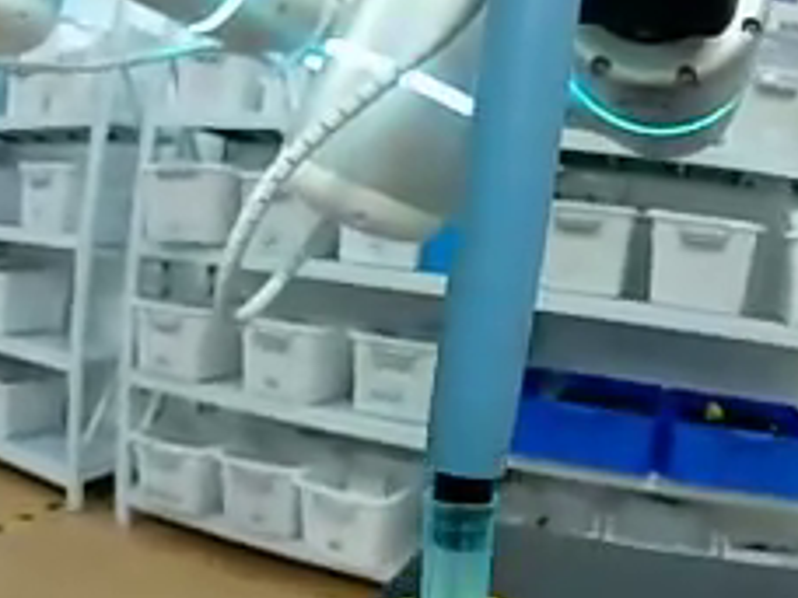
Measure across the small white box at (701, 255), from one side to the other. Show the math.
True span ≈ 21.8 cm
Edge pixels: (694, 305), (707, 219)
Span in the image = √((707 − 694)² + (305 − 219)²) = 87 px
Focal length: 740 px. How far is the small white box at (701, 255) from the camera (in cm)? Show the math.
Depth = focal length × true span ÷ span in the image = 740 × 21.8 ÷ 87 = 185.4 cm
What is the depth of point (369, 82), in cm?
35.5
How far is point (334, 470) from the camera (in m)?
2.216
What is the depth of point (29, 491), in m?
2.370
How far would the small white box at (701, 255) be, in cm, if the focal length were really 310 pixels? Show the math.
Depth = focal length × true span ÷ span in the image = 310 × 21.8 ÷ 87 = 77.7 cm
